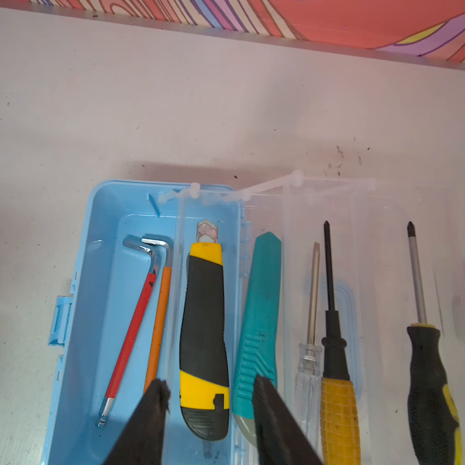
Q1. Is the light-blue tool kit box located at column 107, row 291 closer to the image's right edge than to its left edge? Format: JSON
A1. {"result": "no"}

Q2. If the image centre were the origin and the x-axis pointed right, would the light-blue tool kit box located at column 107, row 291's x value be positive or negative? Format: JSON
A2. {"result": "negative"}

